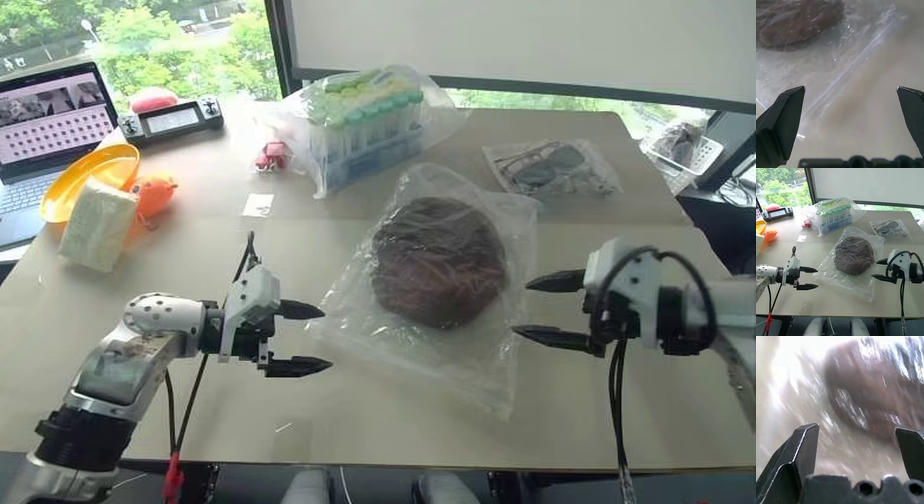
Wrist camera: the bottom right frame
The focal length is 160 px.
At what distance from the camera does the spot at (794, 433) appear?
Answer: 3.1 inches
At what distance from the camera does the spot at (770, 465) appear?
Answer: 2.4 inches
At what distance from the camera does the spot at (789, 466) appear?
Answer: 2.4 inches
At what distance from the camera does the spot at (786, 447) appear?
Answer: 2.7 inches
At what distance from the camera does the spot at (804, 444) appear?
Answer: 2.8 inches
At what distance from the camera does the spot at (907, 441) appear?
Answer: 3.4 inches
